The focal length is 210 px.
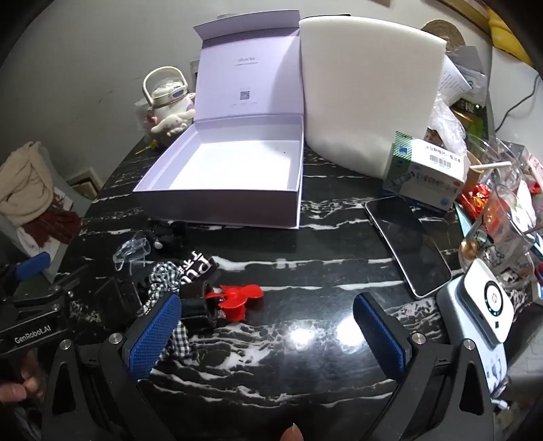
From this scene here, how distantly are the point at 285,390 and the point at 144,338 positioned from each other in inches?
5.37

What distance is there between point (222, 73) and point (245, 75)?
0.052m

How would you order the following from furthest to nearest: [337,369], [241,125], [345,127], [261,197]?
[241,125] > [345,127] > [261,197] > [337,369]

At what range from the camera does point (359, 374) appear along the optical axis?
0.142 meters

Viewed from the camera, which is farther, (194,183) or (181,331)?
(194,183)

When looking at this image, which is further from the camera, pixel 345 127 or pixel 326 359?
pixel 345 127

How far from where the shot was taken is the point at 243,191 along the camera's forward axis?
0.707 ft

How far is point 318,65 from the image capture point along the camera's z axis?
0.243 m

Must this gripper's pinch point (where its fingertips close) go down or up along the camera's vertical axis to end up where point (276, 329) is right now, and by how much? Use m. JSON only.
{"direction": "down", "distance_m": 0.054}

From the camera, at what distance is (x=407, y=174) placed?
0.228 m

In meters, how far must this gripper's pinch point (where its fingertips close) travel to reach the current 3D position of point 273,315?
0.073

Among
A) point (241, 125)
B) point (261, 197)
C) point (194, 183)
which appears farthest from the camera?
point (241, 125)

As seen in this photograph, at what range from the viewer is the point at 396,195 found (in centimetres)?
26.0

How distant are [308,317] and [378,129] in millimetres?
263

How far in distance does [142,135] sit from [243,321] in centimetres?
77.6

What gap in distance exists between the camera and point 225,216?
25.3 centimetres

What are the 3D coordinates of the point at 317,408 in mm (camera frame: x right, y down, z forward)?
(43, 150, 127)

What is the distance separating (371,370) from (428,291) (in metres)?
0.106

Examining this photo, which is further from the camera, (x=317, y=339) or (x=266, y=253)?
(x=266, y=253)

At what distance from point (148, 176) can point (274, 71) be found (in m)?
0.301

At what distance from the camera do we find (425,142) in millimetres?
203

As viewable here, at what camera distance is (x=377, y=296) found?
186 mm

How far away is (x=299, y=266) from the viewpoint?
21.9cm

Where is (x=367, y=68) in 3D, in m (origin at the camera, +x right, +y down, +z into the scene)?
(0.129, -0.211, 0.185)

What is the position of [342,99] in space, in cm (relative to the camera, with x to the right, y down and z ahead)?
(11.0, -19.6, 24.9)

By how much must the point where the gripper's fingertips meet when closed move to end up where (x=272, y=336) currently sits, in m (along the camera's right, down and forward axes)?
(0.003, 0.059, 0.046)

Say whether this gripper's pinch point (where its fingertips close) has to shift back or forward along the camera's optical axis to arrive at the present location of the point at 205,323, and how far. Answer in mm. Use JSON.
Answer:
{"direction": "forward", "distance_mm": 32}
